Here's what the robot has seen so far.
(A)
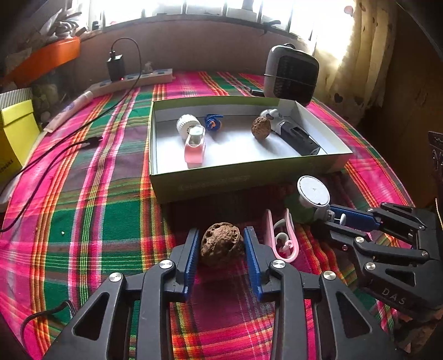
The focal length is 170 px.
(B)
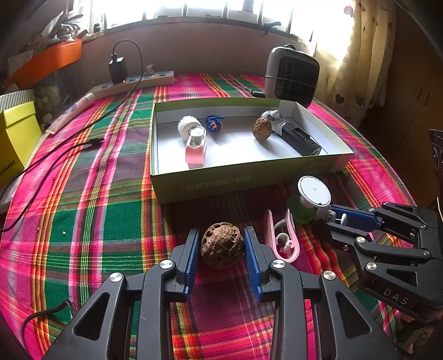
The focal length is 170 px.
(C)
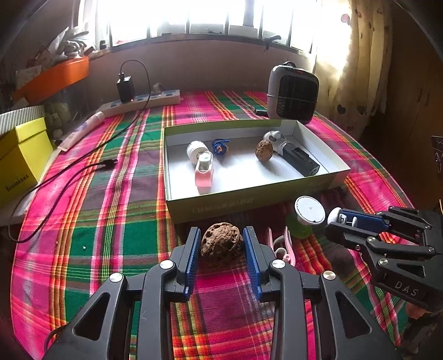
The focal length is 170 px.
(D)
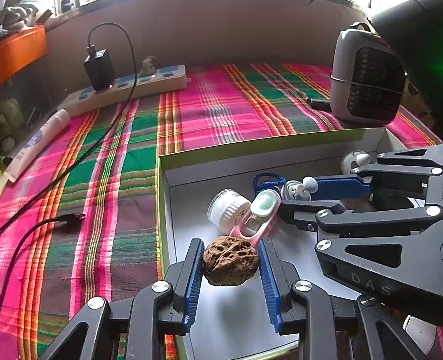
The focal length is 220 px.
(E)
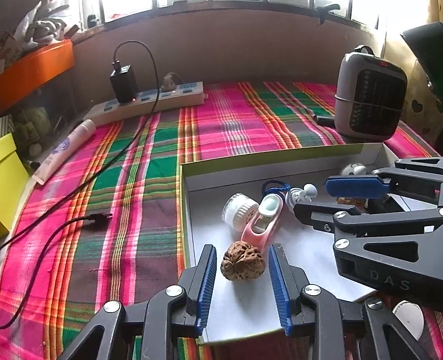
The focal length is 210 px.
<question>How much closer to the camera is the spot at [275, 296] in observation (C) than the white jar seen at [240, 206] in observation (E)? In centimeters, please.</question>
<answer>9.3 cm</answer>
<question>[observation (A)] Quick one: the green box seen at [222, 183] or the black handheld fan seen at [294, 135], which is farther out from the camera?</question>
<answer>The black handheld fan</answer>
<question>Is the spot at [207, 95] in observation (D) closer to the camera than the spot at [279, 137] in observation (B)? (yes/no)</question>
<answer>No</answer>
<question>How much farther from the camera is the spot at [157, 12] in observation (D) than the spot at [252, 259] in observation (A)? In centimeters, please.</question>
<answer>28.4 cm</answer>
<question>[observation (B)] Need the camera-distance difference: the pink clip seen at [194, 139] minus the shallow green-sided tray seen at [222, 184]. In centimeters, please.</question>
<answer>2.9 cm</answer>
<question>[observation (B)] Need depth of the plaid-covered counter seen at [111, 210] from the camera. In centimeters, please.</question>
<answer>13.2 cm</answer>
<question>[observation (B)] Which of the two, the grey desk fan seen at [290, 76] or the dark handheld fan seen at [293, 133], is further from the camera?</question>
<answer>The grey desk fan</answer>
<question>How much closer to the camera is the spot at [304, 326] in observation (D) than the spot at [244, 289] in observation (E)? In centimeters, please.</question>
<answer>7.4 cm</answer>
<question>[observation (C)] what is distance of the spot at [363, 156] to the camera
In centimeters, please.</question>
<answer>29.8 cm</answer>
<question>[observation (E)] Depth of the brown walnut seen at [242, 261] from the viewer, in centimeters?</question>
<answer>12.0 cm</answer>
